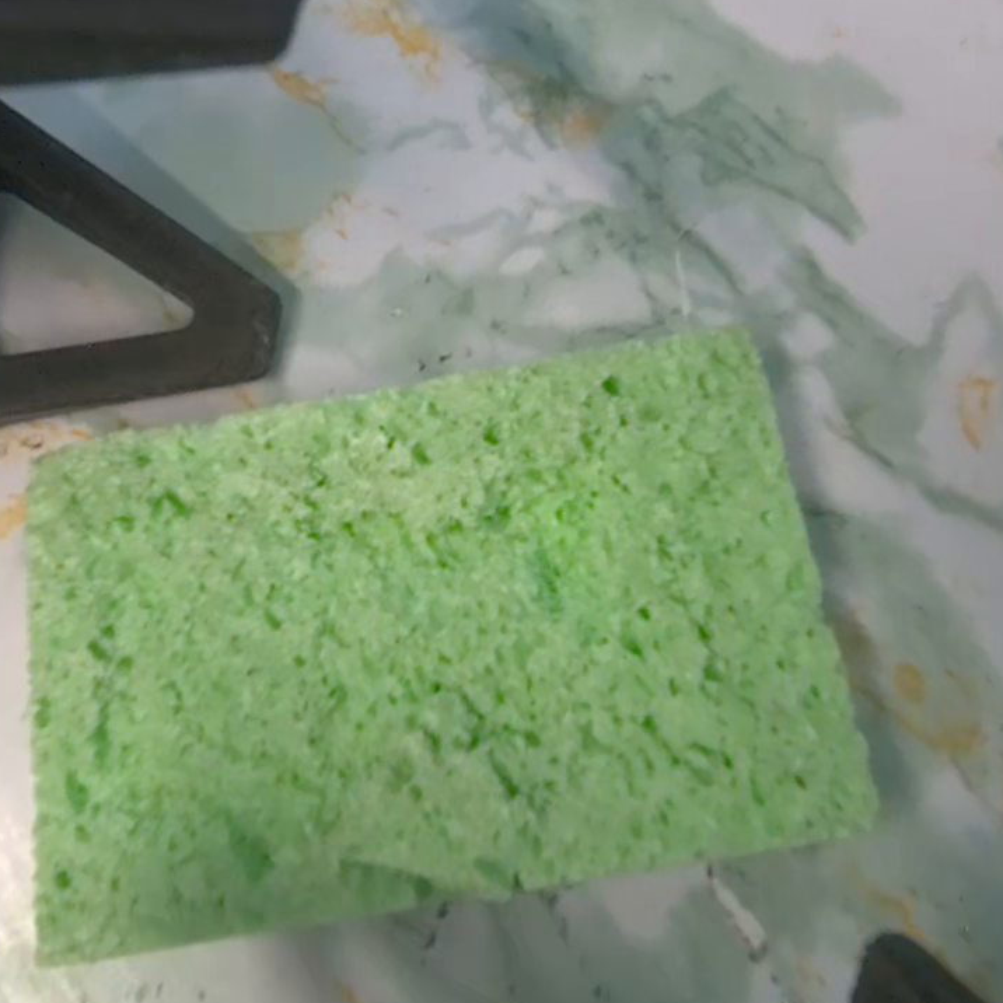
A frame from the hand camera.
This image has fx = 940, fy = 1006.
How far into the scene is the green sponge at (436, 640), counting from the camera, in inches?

5.3 inches.

